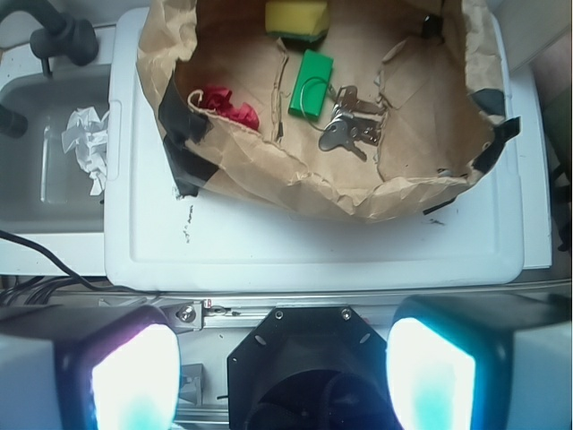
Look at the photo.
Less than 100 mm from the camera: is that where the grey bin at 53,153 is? no
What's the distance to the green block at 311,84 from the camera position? Roughly 27.6 cm from the viewpoint.
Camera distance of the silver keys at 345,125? 28.5 cm or so.
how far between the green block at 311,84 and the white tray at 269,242 That's roughly 15.5 cm.
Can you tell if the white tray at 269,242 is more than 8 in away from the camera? yes
